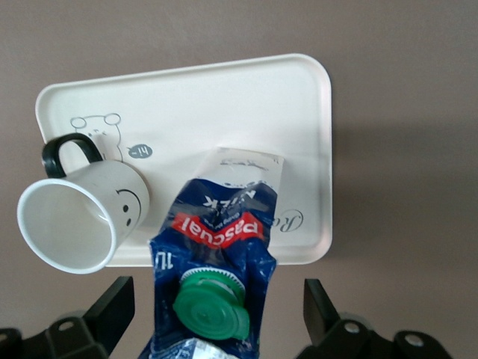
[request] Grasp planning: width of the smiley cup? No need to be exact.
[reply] 87mm
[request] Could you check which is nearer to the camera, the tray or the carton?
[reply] the carton
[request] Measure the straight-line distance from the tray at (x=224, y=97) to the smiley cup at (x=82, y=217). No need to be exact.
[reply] 209mm
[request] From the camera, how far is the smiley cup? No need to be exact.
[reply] 326mm
